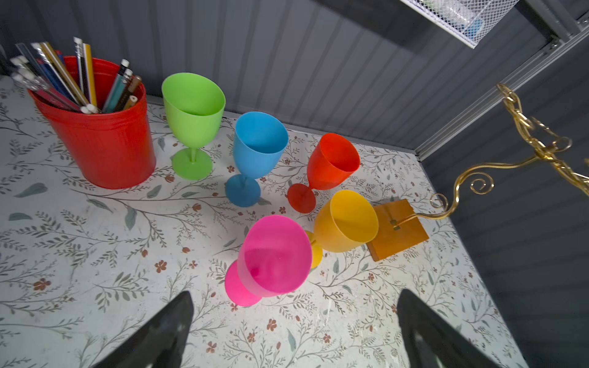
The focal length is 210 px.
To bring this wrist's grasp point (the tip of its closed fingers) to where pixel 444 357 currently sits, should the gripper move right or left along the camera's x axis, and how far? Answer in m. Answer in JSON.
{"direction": "right", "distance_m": 0.049}

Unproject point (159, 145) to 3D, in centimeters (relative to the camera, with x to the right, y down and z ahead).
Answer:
(-27.3, -7.3, 41.7)

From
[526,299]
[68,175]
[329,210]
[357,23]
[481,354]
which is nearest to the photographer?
[481,354]

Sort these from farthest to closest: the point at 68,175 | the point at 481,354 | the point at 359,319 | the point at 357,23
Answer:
the point at 357,23 > the point at 359,319 > the point at 68,175 > the point at 481,354

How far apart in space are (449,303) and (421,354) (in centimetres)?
59.5

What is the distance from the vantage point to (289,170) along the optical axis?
1.714 ft

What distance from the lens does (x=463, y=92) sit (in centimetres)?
65.4

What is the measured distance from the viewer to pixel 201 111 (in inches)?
13.90

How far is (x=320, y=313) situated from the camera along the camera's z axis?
382 mm

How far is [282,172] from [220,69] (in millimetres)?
261

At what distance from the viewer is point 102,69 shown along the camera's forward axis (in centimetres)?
28.5

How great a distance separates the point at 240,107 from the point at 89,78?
1.062 ft

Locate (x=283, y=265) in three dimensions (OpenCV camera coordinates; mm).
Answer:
(-16, 109, 296)

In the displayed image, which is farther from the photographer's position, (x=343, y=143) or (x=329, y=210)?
(x=343, y=143)

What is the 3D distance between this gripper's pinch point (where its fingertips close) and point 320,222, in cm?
23.0

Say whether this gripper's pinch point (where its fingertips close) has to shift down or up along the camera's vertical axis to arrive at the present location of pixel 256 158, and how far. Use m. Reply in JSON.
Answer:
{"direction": "up", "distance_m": 0.086}

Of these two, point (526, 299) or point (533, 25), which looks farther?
point (526, 299)

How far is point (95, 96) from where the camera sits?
0.287 meters

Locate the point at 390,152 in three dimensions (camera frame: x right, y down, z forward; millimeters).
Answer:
(354, -109, 760)

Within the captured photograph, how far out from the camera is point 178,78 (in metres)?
0.305

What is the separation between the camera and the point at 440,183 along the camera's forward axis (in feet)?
2.671

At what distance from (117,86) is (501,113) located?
0.986 m

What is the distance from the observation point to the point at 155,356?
70mm

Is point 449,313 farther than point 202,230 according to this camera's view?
Yes

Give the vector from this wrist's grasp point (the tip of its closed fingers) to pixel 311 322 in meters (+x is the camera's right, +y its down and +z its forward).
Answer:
(0.031, 0.180, 0.274)

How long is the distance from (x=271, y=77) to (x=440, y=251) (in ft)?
2.145

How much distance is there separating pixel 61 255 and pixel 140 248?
0.088 meters
